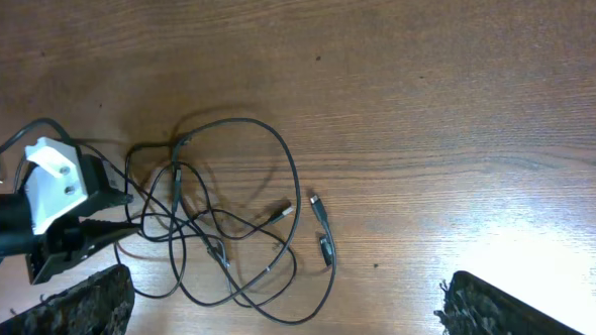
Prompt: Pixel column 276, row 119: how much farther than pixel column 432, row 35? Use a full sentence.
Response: Compared with pixel column 432, row 35, pixel column 276, row 119 is farther from the lens by 4.7 centimetres.

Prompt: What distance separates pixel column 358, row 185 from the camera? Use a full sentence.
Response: The depth of pixel column 358, row 185 is 35.1 centimetres.

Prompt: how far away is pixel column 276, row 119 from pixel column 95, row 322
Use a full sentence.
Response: Taking depth into account, pixel column 95, row 322 and pixel column 276, row 119 are 28.8 centimetres apart.

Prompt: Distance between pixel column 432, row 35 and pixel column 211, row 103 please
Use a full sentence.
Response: The Euclidean distance from pixel column 432, row 35 to pixel column 211, row 103 measures 23.3 centimetres.

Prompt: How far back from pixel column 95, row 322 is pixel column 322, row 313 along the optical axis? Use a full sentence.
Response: With pixel column 95, row 322 set to zero depth, pixel column 322, row 313 sits at 32.2 centimetres.

